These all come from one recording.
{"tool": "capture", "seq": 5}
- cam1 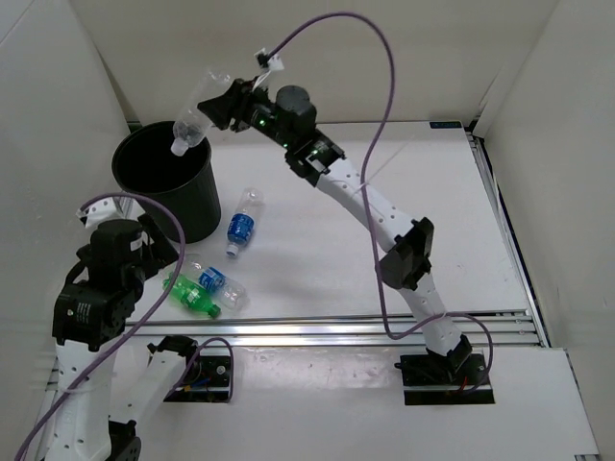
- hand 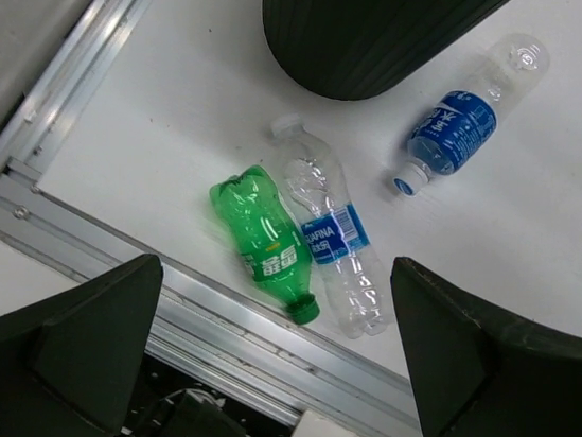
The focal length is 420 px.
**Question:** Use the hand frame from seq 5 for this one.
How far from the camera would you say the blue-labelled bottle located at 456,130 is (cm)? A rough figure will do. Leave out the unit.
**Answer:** 41

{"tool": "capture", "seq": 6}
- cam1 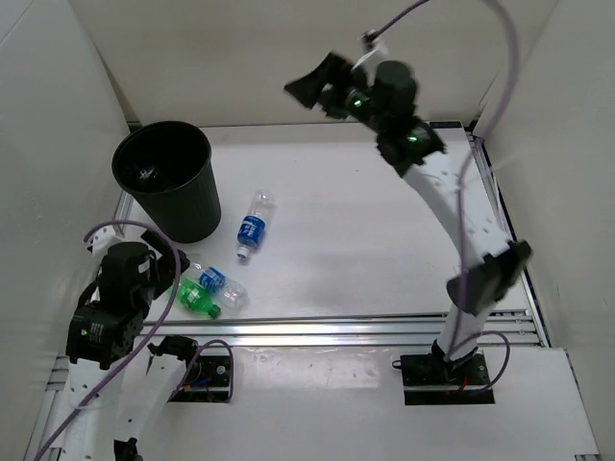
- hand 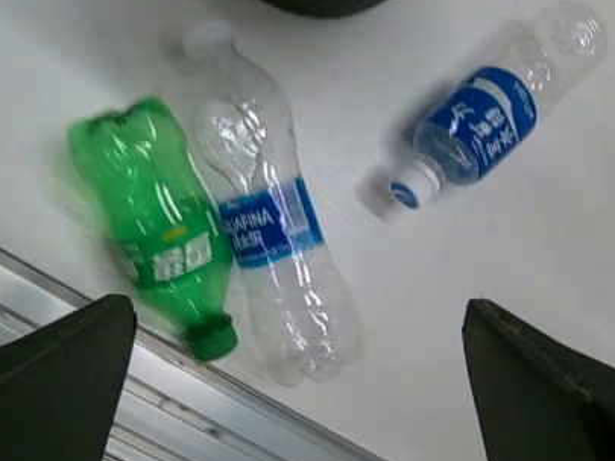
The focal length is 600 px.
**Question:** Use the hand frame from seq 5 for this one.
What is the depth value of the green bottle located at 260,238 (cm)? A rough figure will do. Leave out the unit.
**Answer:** 38

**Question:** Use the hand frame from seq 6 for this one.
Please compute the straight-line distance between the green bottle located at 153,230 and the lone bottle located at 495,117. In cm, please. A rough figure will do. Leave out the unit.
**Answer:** 24

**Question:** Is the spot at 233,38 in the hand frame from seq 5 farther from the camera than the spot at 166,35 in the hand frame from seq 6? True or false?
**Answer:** true

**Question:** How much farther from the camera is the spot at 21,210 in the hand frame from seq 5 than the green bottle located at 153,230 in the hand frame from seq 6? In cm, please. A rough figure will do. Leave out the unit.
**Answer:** 8

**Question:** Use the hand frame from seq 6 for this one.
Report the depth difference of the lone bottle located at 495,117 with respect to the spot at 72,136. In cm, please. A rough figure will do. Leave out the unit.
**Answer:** 9

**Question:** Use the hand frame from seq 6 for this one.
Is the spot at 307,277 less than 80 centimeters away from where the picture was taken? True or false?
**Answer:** true

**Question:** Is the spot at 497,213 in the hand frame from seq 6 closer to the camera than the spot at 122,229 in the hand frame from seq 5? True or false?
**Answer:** false

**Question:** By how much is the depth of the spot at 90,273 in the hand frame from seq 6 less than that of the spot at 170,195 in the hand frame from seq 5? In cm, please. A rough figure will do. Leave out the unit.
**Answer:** 6

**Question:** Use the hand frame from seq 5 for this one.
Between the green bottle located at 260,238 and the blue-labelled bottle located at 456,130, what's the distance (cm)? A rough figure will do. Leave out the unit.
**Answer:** 22

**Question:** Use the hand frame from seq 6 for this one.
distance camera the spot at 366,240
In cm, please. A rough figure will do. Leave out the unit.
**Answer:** 44

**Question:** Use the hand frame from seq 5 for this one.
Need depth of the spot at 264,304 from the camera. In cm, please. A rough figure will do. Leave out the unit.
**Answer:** 43

